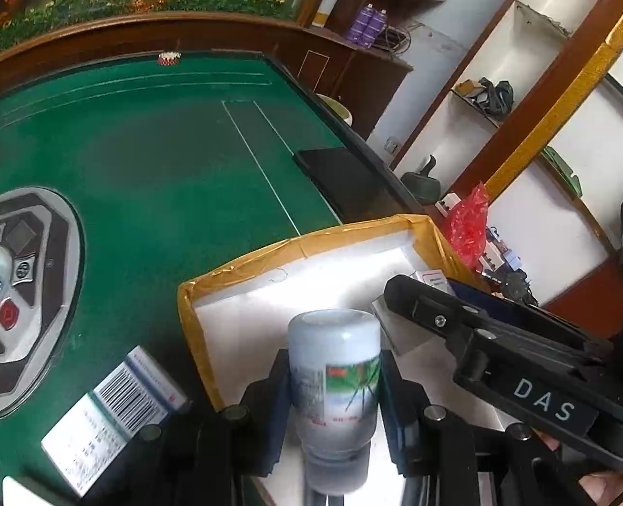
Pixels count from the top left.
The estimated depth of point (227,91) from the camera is 13.8 inches.
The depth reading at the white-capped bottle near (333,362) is 3.6 inches.
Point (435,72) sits 45.1 inches from the camera.
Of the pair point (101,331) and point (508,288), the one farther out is point (508,288).
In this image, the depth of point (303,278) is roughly 6.8 inches.
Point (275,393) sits 3.3 inches from the camera.
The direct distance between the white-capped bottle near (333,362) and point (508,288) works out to 43.1 inches.
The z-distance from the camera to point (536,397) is 2.4 inches.
